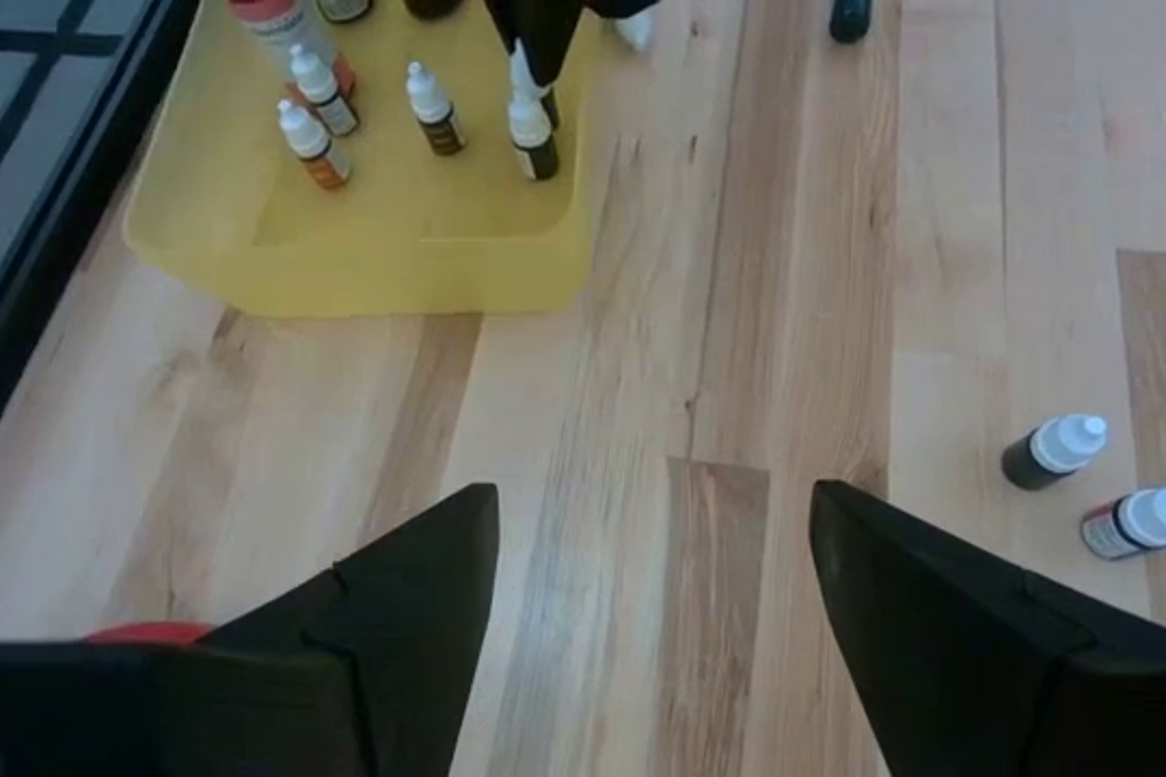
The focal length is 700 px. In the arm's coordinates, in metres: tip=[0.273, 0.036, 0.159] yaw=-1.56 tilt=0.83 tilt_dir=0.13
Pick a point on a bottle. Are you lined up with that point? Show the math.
Bottle: pixel (530, 134)
Spot straight below the gripper: (682, 651)
Gap right in the image ≈ -0.056 m
Gap up in the image ≈ 0.213 m
Image right, in the arm's axes = (cos(yaw), sin(yaw)) = (cos(-1.56), sin(-1.56)) = (0.011, -1.000)
Image up, in the arm's axes = (-sin(yaw), cos(yaw)) = (1.000, 0.011)
Move = gap right × image right + gap up × image up = -0.056 × (0.011, -1.000) + 0.213 × (1.000, 0.011) = (0.212, 0.058) m
Goal = tip + move = (0.273, 0.036) + (0.212, 0.058) = (0.485, 0.094) m
Distance to move = √(0.212² + 0.058²) = 0.220 m
Lined up (within 0.02 m)? 0.220 ≥ 0.02, so no
